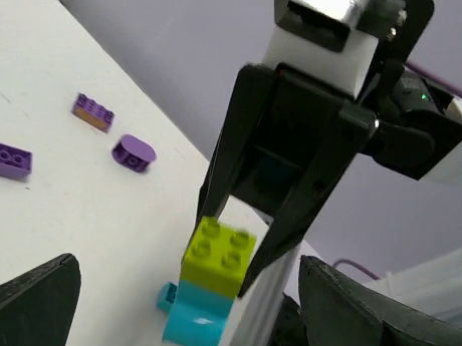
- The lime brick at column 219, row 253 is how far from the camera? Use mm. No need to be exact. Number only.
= 204
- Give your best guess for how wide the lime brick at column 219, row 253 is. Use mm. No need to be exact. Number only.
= 32
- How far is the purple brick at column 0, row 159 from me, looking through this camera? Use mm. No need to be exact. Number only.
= 459
